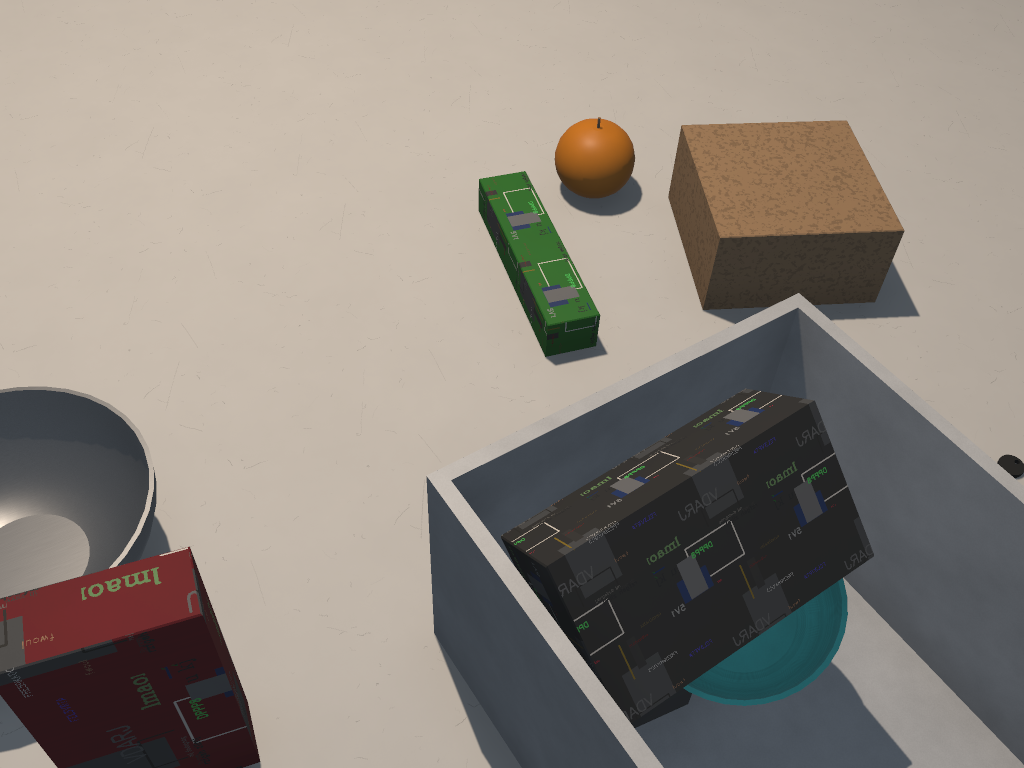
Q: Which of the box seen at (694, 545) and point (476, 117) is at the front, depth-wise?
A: box seen at (694, 545)
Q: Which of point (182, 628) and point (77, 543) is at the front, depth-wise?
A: point (182, 628)
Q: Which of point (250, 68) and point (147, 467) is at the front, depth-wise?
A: point (147, 467)
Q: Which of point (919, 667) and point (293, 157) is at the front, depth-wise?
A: point (919, 667)
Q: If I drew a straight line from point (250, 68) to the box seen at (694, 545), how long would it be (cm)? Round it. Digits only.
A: 78
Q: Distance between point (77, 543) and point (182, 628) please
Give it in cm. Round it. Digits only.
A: 26
